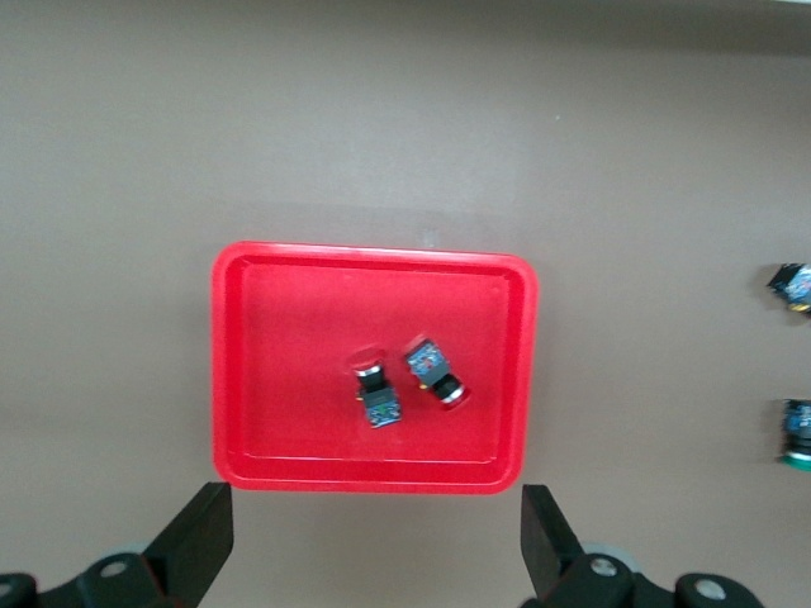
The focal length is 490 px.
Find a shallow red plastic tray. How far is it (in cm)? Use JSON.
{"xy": [299, 309], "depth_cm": 52.6}
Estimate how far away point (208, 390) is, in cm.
53.3
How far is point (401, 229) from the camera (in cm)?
52.0
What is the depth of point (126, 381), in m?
0.525
